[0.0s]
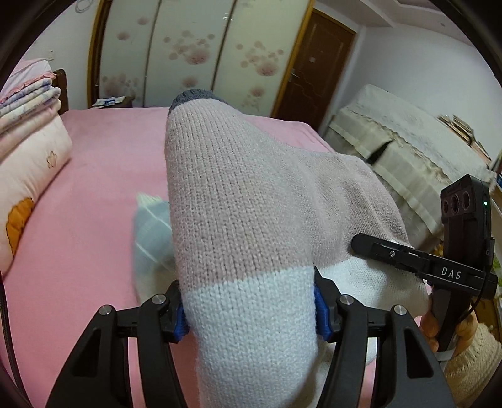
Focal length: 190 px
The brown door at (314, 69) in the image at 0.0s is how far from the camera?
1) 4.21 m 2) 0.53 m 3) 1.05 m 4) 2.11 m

4

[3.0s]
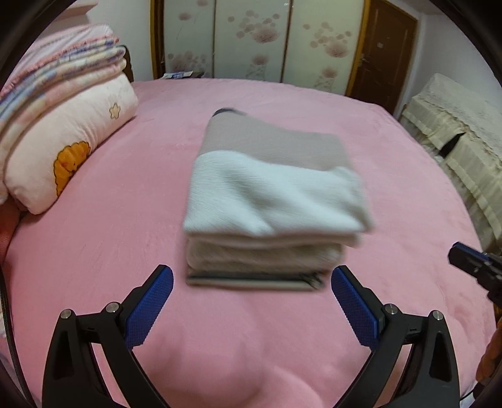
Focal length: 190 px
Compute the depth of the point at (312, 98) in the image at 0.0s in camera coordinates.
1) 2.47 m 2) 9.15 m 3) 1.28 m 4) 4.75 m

1

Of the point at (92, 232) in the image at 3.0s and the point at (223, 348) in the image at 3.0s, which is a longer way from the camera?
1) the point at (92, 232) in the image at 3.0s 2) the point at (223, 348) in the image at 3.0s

1

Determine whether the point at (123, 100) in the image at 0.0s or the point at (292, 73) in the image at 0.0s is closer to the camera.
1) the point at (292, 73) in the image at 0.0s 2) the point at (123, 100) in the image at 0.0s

2

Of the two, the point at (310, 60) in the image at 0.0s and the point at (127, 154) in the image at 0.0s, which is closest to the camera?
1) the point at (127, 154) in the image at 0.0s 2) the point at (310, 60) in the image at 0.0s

1

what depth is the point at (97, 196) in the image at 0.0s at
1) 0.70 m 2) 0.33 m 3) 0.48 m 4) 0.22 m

3

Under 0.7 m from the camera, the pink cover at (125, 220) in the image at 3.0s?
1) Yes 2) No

1

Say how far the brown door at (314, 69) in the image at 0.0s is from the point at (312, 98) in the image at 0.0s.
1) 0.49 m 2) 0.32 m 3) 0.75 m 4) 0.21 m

1

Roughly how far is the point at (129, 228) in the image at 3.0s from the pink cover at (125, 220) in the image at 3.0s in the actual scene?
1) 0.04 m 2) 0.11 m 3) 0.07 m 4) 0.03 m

4

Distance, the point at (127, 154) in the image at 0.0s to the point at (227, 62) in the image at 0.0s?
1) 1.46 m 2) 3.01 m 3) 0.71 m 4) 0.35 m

1

